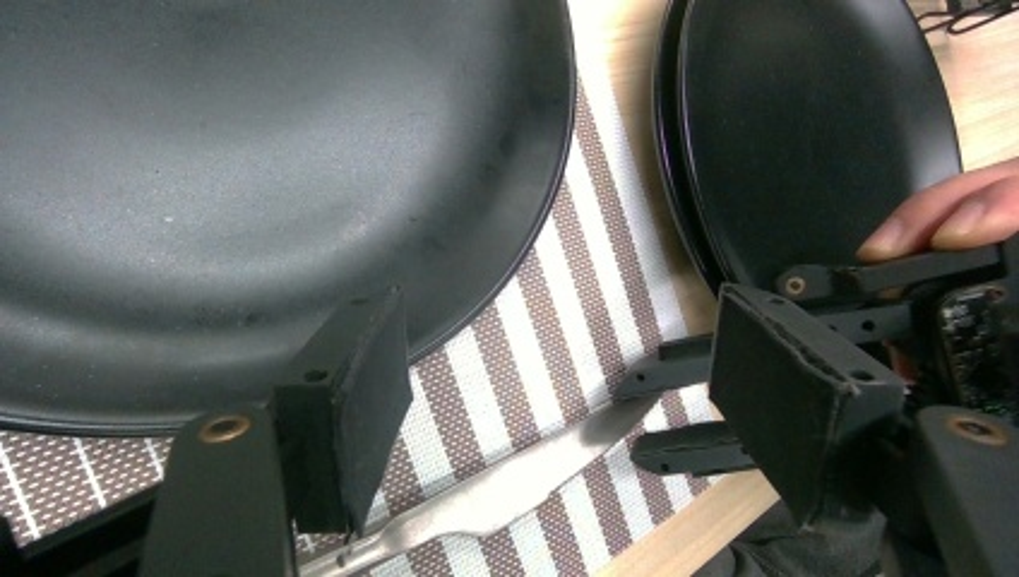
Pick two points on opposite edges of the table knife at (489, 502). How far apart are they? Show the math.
Physical size: about 1.9 cm
Endpoints: (475, 476), (501, 525)
Apparent size = sqrt((501 - 475)^2 + (525 - 476)^2) = 55 px
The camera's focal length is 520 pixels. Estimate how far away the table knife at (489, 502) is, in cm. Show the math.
Distance from the camera = focal length * physical size / apparent size = 520 * 1.9 / 55 = 18.0 cm
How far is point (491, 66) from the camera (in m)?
0.173
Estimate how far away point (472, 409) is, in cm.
17.5
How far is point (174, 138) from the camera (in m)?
0.135
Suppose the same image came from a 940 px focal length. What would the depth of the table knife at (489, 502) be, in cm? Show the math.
Distance from the camera = focal length * physical size / apparent size = 940 * 1.9 / 55 = 32.5 cm
